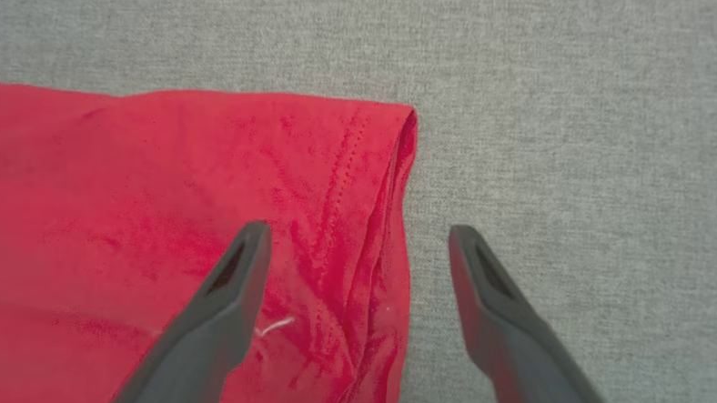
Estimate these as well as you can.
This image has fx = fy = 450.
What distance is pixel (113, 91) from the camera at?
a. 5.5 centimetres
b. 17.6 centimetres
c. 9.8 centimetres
b

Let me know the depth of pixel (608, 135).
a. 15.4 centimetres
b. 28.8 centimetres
a

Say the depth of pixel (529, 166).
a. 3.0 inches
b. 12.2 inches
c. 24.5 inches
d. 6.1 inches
d

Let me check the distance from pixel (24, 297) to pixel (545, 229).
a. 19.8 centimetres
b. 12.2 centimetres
a

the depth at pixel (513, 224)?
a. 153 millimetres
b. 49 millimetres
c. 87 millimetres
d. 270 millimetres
a

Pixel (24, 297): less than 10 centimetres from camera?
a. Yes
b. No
b

